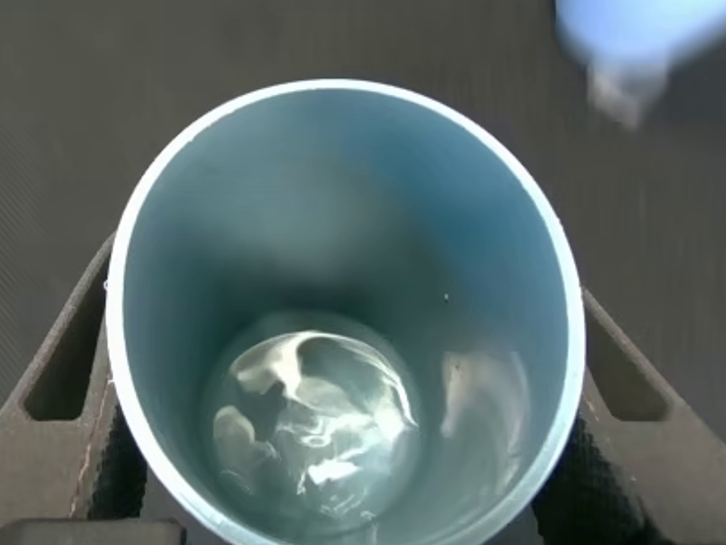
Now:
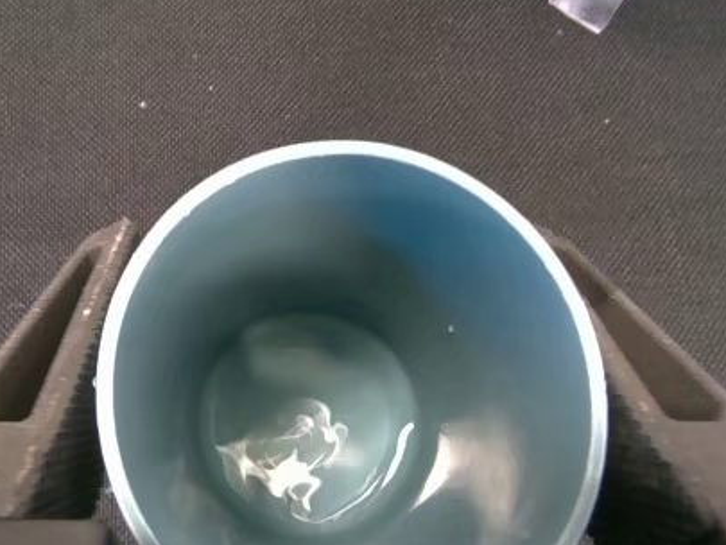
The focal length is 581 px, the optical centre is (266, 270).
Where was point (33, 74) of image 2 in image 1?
[96, 134]
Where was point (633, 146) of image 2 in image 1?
[667, 227]
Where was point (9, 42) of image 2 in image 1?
[77, 103]
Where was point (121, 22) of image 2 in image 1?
[179, 88]
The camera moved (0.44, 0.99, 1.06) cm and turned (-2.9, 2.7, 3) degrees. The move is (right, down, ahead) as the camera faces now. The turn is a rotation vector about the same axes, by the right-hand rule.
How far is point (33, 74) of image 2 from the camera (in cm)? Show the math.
In image 1: (96, 134)
Lens distortion: small
Without the rotation = (96, 134) rotated by (2.9, -2.7, -3) degrees = (55, 110)
Parallax in y = 110 - 74 = 36 px
Pixels from centre = 110 - 270 = -160 px
Depth = (focal length · move down - pixels from centre · move ahead) / parallax = (581 · 0.99 - (-160) · 1.06) / 36 = (575.19 - (-169.6)) / 36 = 744.79 / 36 = 20.7 cm
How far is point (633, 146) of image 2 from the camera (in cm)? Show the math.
In image 1: (667, 227)
Lens distortion: small
Without the rotation = (667, 227) rotated by (2.9, -2.7, -3) degrees = (627, 179)
Parallax in y = 179 - 146 = 33 px
Pixels from centre = 179 - 270 = -91 px
Depth = (focal length · move down - pixels from centre · move ahead) / parallax = (581 · 0.99 - (-91) · 1.06) / 33 = (575.19 - (-96.46)) / 33 = 671.65 / 33 = 20.4 cm
